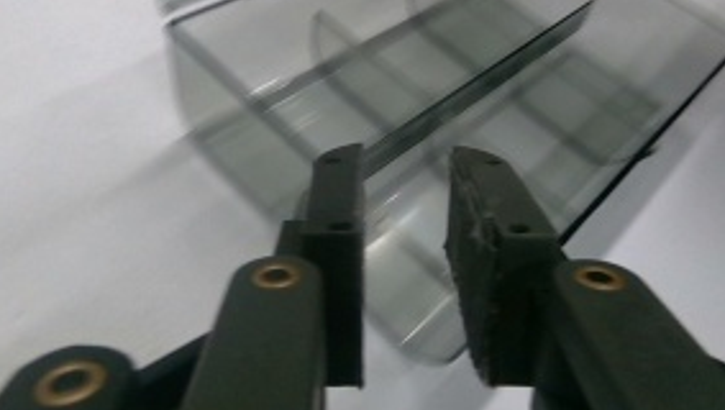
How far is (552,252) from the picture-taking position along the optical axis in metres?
0.080

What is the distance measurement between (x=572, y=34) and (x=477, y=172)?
0.189m

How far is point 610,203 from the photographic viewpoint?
217 millimetres

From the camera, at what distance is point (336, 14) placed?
0.225 metres

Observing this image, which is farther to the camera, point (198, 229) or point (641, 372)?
point (198, 229)

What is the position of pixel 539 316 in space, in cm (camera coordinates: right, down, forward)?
(2.6, 1.6, 8.1)

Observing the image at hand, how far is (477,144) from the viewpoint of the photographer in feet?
0.704

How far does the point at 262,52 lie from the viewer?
0.205 m

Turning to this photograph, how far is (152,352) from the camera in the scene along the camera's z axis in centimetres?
15.2

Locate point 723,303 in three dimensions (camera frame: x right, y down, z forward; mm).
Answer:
(131, 36, 199)

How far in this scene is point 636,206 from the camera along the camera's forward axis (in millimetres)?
219

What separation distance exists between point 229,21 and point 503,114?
113 millimetres

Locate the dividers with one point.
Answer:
[441, 93]

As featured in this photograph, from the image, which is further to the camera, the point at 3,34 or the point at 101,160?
the point at 3,34

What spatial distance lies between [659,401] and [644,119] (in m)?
0.220

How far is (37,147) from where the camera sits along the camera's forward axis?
7.19 inches

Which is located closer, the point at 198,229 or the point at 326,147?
the point at 198,229

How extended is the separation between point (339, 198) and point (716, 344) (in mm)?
165
